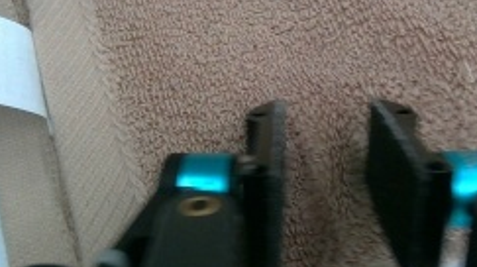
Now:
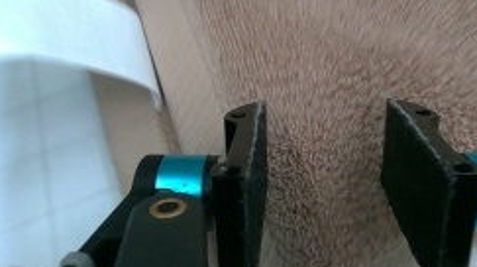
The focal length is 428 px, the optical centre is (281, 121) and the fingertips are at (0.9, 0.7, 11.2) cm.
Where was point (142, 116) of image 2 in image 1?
[33, 142]
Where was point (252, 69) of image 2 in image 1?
[157, 101]
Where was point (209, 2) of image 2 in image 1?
[114, 27]
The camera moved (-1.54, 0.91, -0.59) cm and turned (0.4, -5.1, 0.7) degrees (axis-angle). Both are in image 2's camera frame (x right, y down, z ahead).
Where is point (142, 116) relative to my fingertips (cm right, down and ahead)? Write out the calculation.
In image 1: (33, 142)
Lens distortion: small
Without the rotation = (33, 142) rotated by (-0.4, 5.1, -0.7) degrees = (82, 147)
Disparity in x = 82 - 142 = -60 px
Pixels from centre = 82 - 281 = -199 px
Depth = (focal length * move right - pixels from centre * move ahead) / disparity = (428 * (-1.54) - (-199) * (-0.59)) / (-60) = (-659.12 - 117.41) / (-60) = -776.53 / (-60) = 12.9 cm
Right of the camera = (x - centre x) * depth / focal length = (142 - 281) * 12.9 / 428 = -4.2 cm
Down from the camera = (y - centre y) * depth / focal length = (116 - 121) * 12.9 / 428 = -0.2 cm
From the fingertips = (right, down, depth) - fingertips = (-4.2, -0.2, 12.9) - (0.9, 0.7, 11.2) = (-5.1, -0.9, 1.7) cm
Between the fingers? no
